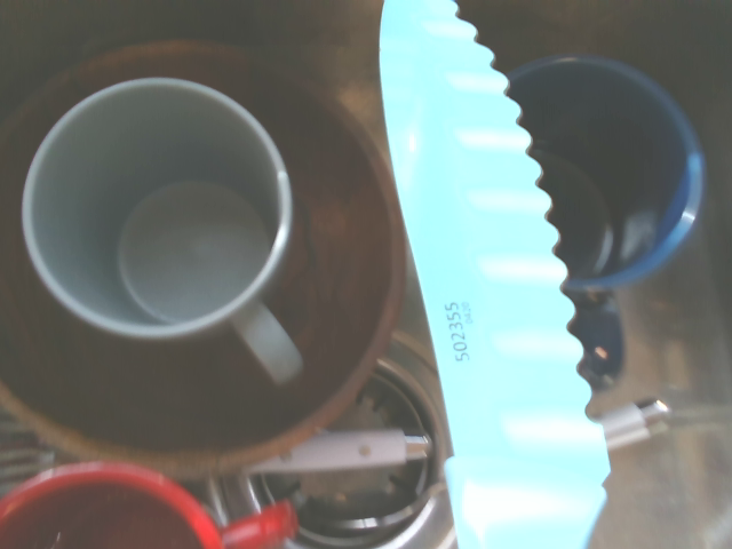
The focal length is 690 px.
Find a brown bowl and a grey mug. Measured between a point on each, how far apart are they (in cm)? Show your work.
Brown bowl: at (342, 275), depth ≈ 32.6 cm
Grey mug: at (159, 213), depth ≈ 32.7 cm
Offset across the image ≈ 9.1 cm
Depth offset = 32.7 - 32.6 = 0.1 cm
Total distance = sqrt(offset across the image^2 + depth offset^2) = sqrt(9.1^2 + 0.1^2) = 9.1 cm
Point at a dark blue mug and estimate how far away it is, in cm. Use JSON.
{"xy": [606, 173], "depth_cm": 33.0}
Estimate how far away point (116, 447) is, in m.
0.28
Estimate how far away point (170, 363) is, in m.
0.33
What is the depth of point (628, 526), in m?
0.31
